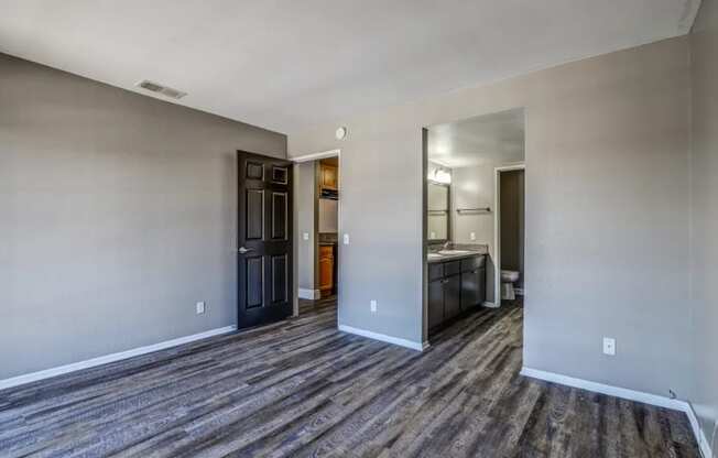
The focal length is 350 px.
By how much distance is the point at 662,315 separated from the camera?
2.32 metres

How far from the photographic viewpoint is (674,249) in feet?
7.49

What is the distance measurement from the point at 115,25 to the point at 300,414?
9.06ft

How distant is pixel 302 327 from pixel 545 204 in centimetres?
295

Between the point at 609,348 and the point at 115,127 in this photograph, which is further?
the point at 115,127

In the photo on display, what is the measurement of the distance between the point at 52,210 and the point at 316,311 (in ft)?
10.5

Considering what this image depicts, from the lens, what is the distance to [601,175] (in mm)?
2510

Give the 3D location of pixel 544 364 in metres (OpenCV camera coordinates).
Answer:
(1.46, 1.07, 2.75)

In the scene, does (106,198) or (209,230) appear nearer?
(106,198)

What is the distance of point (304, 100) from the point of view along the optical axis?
3.51 m

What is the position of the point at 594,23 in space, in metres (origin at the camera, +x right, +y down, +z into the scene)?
(1.46, -1.27, 2.16)

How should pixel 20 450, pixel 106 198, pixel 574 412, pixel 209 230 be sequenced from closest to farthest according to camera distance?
pixel 20 450, pixel 574 412, pixel 106 198, pixel 209 230

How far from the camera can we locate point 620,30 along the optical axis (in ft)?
7.30

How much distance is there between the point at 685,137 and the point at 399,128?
2.21 metres

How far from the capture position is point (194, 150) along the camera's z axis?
376 cm

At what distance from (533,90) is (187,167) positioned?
3.37 meters

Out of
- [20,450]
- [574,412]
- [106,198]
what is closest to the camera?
[20,450]

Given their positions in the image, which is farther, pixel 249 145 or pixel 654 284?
pixel 249 145

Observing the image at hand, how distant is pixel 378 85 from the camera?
123 inches

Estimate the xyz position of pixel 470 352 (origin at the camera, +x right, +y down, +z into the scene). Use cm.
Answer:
(108, 120, 339)

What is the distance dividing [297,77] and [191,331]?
2814 mm

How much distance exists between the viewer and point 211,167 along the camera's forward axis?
12.8ft

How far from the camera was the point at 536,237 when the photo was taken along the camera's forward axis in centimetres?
278
